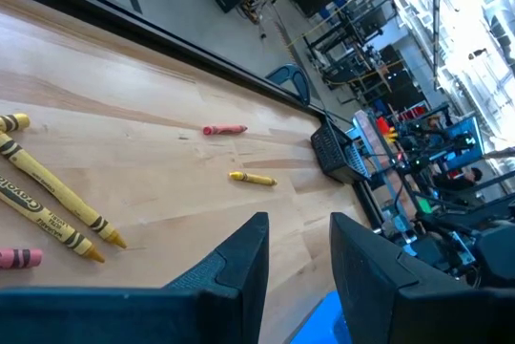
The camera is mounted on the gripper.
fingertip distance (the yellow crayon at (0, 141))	17.1 centimetres
